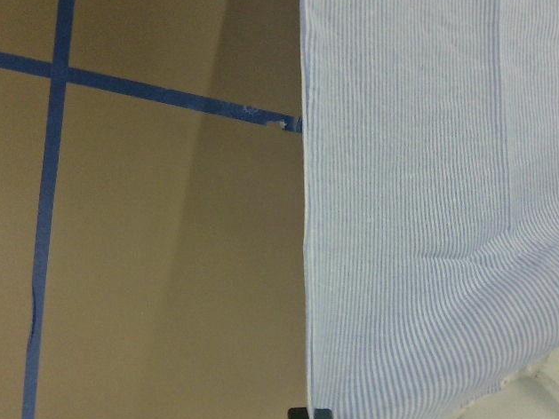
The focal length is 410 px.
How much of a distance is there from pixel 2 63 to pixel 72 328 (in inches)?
7.49

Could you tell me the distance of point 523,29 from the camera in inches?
10.40

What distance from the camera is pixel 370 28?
0.849ft

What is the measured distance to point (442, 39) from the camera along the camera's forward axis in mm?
260

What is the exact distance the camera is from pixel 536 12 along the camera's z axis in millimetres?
263

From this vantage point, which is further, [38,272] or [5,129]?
[38,272]

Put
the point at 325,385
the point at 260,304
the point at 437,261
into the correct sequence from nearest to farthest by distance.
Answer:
the point at 325,385 < the point at 437,261 < the point at 260,304

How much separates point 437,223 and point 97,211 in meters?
0.227

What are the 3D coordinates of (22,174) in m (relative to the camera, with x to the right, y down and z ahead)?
(-0.174, -0.024, 0.280)

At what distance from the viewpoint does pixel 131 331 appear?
0.316 m

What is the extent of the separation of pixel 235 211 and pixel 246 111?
0.231ft

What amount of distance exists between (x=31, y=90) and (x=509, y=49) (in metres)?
0.310

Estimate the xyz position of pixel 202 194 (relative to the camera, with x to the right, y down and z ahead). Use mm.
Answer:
(-54, -10, 291)

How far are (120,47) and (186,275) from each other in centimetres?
16.2

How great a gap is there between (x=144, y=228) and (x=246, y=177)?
3.22 inches

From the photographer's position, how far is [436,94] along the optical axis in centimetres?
26.2

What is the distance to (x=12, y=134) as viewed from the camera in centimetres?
27.3

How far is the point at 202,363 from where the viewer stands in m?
0.327

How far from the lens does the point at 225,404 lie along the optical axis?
33.7cm

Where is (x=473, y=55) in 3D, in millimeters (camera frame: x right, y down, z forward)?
(123, -98, 262)

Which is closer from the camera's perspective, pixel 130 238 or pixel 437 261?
pixel 437 261

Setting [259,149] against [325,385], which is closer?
[325,385]

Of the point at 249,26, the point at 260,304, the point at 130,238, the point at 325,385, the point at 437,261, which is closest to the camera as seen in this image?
the point at 325,385
